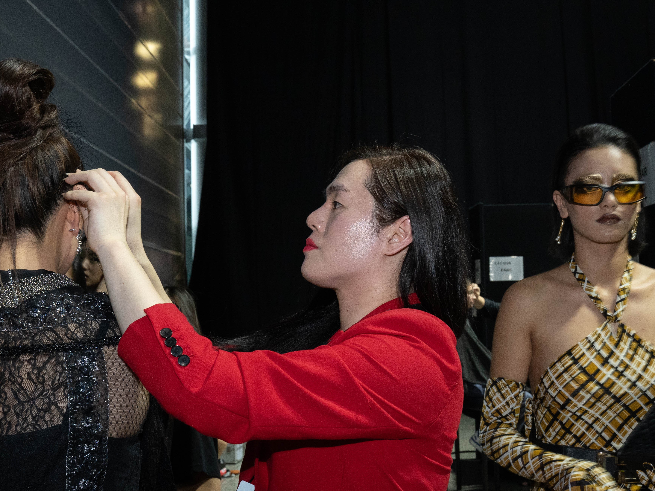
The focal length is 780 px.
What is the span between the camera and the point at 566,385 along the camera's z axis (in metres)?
1.90

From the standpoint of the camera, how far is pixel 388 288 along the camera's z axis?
1.37m

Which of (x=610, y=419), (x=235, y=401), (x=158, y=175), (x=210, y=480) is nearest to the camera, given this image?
(x=235, y=401)

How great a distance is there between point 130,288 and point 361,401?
361 millimetres

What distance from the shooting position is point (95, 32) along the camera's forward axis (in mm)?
4292

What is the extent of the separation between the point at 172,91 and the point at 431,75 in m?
2.42

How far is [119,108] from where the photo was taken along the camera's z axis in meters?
4.86

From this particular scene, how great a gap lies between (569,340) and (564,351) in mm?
32

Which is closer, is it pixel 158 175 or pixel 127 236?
pixel 127 236

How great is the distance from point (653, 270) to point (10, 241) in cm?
160

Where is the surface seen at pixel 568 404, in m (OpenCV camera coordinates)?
(0.59, 0.39, 1.89)

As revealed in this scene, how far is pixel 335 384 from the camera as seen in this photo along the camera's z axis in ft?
3.58

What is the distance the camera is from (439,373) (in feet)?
3.87

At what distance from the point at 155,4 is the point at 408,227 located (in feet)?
17.8

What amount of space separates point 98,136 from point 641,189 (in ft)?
10.0

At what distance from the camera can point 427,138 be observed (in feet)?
24.3

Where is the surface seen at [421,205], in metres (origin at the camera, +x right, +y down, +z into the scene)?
(0.16, -0.07, 1.35)

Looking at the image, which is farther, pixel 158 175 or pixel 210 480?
pixel 158 175

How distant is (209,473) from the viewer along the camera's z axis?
247 cm

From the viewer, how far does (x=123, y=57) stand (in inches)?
197

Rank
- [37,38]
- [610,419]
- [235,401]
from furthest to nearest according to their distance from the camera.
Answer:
[37,38] → [610,419] → [235,401]

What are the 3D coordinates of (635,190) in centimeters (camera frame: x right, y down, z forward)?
(80, -14, 199)

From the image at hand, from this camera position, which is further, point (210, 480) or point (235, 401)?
point (210, 480)
